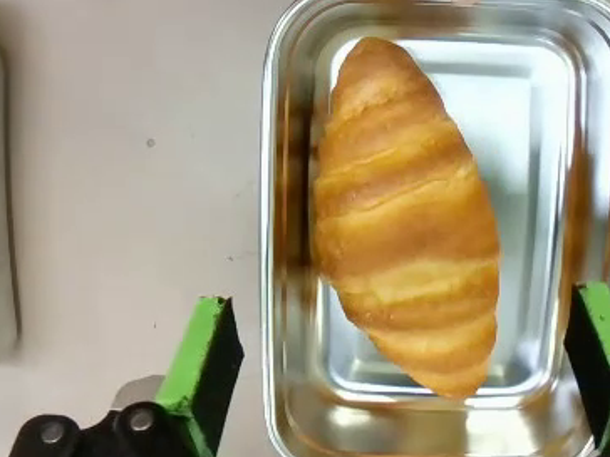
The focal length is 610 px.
**Question:** Keeping the bread where it is, which way must the container at 292,280 be moved to reach it, right or left?
**Answer:** Right

**Question:** Assess: is the bread too wide for a finger spread of 3.2 cm?
**Answer:** Yes

